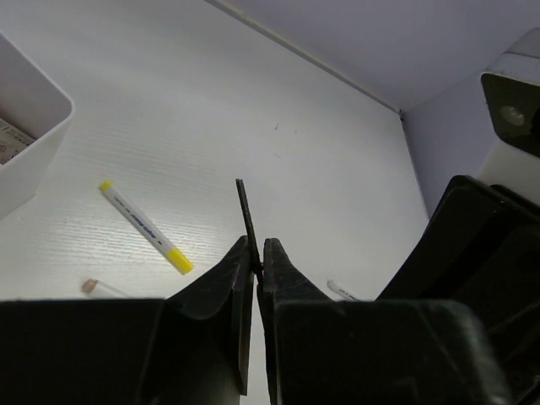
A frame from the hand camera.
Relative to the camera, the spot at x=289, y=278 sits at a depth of nine centimetres.
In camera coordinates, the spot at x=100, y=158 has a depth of thirty-three centimetres.
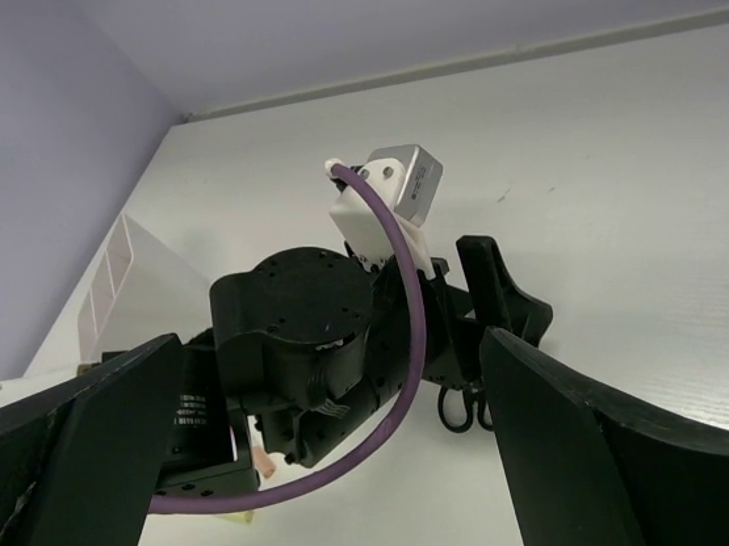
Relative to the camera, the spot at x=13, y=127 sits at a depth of seventy-three centimetres.
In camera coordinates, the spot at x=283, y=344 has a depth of twenty centimetres.
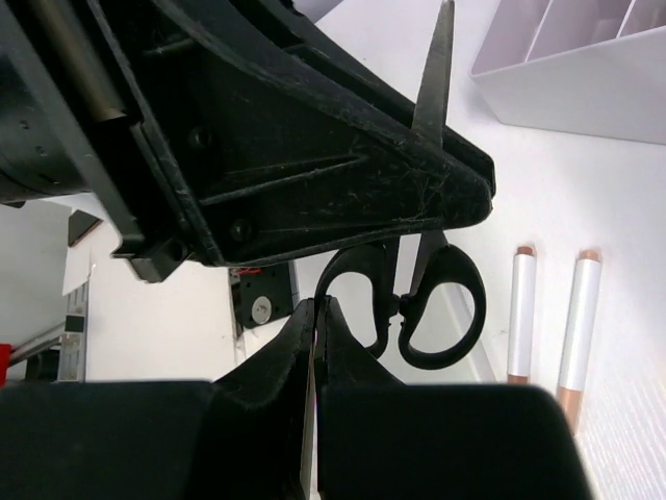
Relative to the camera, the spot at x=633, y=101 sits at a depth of twenty-four centimetres.
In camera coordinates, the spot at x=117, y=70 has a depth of ten centimetres.
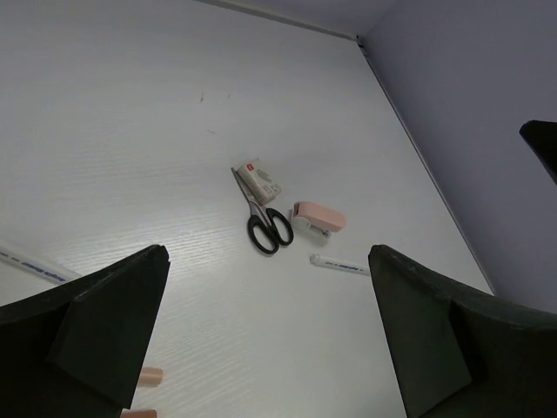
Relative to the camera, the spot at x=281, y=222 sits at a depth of forty-three centimetres.
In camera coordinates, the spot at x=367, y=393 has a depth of thirty-nine centimetres.
